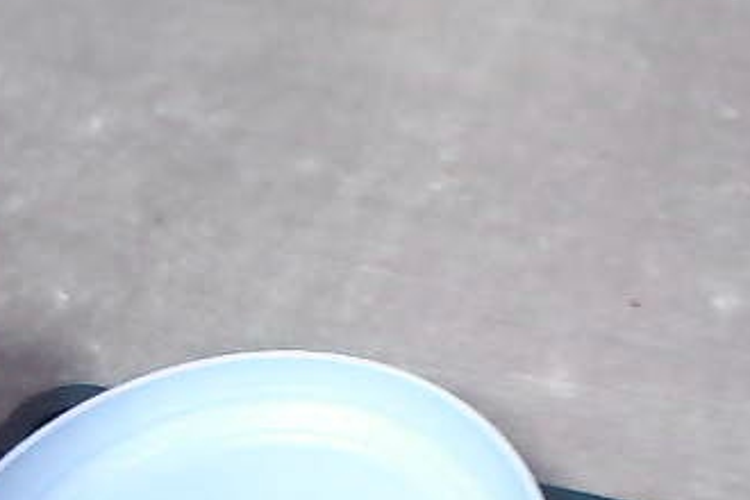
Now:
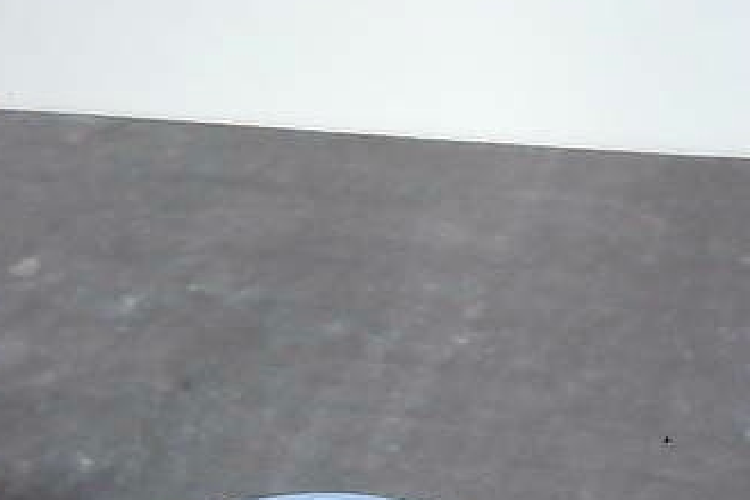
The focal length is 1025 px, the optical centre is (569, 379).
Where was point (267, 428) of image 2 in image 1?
[241, 271]
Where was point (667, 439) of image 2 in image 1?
[635, 303]
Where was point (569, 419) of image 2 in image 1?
[542, 277]
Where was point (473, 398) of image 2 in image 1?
[448, 250]
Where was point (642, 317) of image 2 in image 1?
[618, 170]
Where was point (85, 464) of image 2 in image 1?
[62, 300]
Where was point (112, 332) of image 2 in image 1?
[78, 157]
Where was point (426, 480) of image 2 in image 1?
[400, 334]
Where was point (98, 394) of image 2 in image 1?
[69, 224]
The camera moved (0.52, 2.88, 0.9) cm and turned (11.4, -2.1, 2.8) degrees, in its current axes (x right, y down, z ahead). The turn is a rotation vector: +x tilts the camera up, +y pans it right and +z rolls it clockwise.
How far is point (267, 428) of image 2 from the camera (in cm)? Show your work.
In image 1: (241, 271)
Lens distortion: small
With the camera's turn undone = (241, 271) rotated by (-11.4, 2.1, -2.8) degrees = (282, 491)
Disparity in y = 491 - 428 = 63 px
Pixels from centre = 491 - 379 = 112 px
Depth = (focal length × move down - pixels from centre × move ahead) / disparity = (1025 × 2.88 - 112 × 0.9) / 63 = (2952 - 100.8) / 63 = 2851.2 / 63 = 45.3 cm
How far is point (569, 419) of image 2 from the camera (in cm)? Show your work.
In image 1: (542, 277)
Lens distortion: small
With the camera's turn undone = (542, 277) rotated by (-11.4, 2.1, -2.8) degrees = (580, 482)
Disparity in y = 482 - 419 = 63 px
Pixels from centre = 482 - 379 = 103 px
Depth = (focal length × move down - pixels from centre × move ahead) / disparity = (1025 × 2.88 - 103 × 0.9) / 63 = (2952 - 92.7) / 63 = 2859.3 / 63 = 45.4 cm
